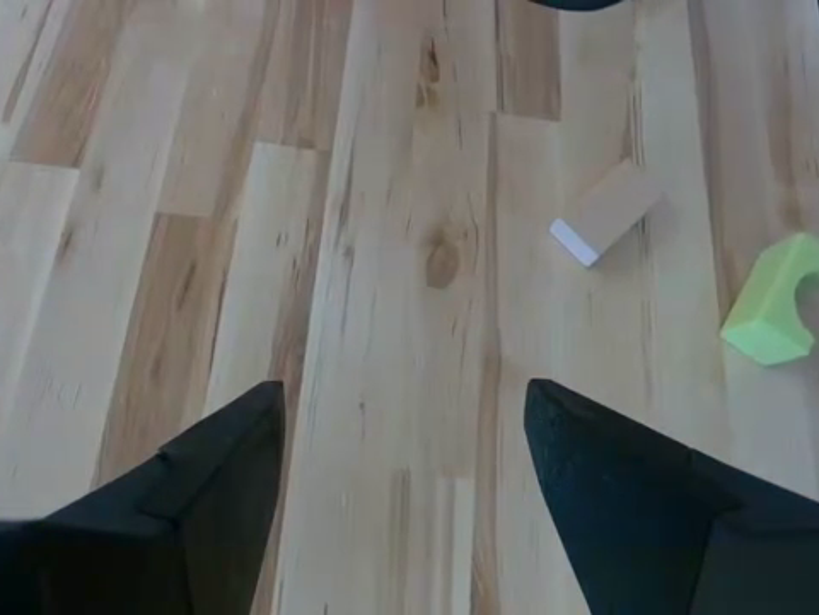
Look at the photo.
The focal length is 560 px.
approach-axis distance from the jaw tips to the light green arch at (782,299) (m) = 0.16
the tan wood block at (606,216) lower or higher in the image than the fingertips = higher
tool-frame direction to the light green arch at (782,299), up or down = down
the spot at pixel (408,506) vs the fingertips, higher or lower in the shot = lower
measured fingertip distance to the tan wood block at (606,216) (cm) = 24
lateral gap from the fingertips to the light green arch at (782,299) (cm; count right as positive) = 20
